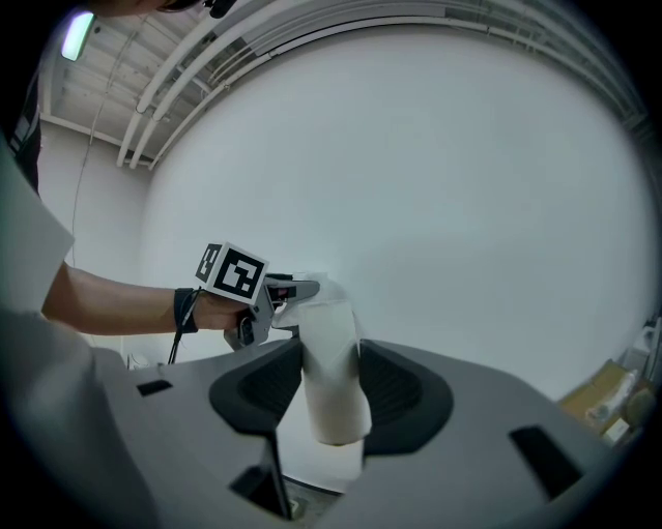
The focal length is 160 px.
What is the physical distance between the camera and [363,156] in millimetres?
345

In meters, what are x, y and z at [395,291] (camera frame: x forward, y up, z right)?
(0.321, -0.059, 0.139)

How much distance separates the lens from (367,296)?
339mm

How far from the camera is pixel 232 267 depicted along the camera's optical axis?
0.173m

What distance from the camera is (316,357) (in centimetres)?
9.4

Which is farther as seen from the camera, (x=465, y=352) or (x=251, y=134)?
(x=251, y=134)

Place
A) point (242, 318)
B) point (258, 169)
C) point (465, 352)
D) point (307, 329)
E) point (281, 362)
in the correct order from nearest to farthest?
point (281, 362)
point (307, 329)
point (242, 318)
point (465, 352)
point (258, 169)

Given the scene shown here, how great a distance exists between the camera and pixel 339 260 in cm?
36.0

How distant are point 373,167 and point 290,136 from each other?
1.018 feet

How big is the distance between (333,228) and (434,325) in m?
0.321

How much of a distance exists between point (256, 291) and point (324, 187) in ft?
1.005

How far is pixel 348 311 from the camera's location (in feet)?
0.330

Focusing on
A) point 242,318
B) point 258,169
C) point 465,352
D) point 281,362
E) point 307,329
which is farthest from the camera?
point 258,169

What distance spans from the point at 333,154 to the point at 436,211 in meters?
0.300

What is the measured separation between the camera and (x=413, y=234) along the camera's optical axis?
31.0 centimetres

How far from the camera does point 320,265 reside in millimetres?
374

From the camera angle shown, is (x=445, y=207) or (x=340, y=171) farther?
(x=340, y=171)

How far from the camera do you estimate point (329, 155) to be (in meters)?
0.372

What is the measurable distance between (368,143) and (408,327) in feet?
1.521

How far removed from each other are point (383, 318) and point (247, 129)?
86.0cm

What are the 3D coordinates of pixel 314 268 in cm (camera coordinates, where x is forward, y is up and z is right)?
(37.9, -1.0, -4.1)

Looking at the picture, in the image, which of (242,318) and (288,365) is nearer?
(288,365)

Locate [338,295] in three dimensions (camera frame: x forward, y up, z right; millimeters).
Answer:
(359, -73, 17)
